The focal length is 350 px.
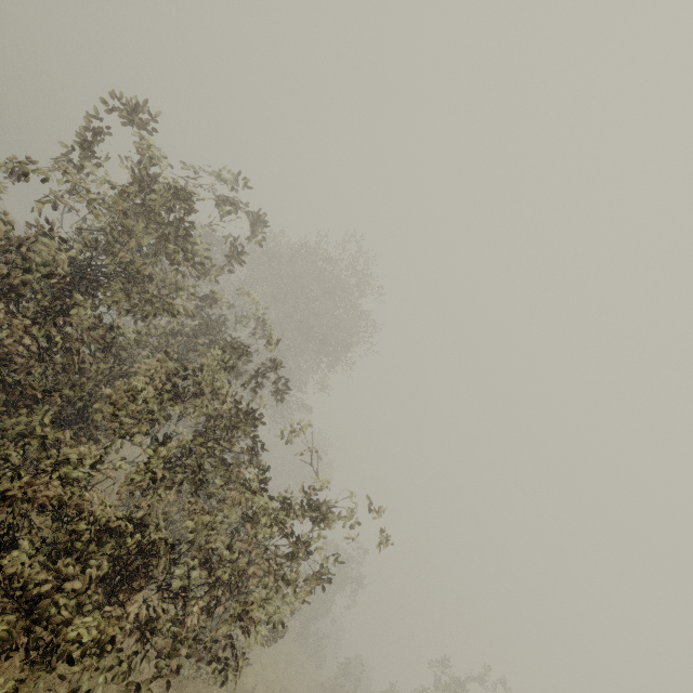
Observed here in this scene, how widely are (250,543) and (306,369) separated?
20.0 meters

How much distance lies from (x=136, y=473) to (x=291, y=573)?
2.86 m

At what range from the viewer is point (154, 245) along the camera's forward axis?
704 cm

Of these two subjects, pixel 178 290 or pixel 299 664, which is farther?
pixel 299 664

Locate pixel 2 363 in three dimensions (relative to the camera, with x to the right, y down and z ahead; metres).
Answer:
(-6.60, 0.32, 6.65)

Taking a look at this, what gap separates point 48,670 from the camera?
12.7 ft

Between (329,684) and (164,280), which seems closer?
(164,280)

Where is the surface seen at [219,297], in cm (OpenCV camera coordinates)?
(-330, -128, 899)

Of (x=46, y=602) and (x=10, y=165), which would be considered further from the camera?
(x=10, y=165)

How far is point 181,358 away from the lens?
362 inches

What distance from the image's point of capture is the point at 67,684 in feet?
19.6

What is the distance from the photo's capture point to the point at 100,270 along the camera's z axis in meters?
7.04

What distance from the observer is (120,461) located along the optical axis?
5836 mm

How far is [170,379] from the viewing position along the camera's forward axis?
5.77 m

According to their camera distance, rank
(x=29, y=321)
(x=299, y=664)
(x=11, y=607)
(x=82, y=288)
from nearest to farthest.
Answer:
(x=11, y=607), (x=29, y=321), (x=82, y=288), (x=299, y=664)

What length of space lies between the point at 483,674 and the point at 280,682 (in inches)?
384

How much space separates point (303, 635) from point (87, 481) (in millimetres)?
24393

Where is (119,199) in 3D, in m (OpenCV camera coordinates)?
(-3.85, -2.49, 5.88)

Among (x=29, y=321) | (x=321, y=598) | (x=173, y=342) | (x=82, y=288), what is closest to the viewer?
(x=29, y=321)

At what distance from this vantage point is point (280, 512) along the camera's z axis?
5527 mm

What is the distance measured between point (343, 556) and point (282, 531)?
2266cm

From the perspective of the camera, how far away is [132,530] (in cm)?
520
